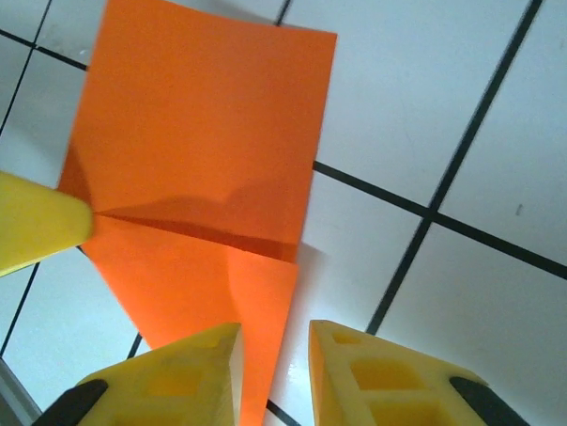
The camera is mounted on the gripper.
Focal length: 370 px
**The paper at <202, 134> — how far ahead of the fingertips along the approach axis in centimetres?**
10.8

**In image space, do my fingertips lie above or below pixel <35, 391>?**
above

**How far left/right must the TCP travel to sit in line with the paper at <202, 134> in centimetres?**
left: 3.3

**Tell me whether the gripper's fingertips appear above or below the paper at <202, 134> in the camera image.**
below

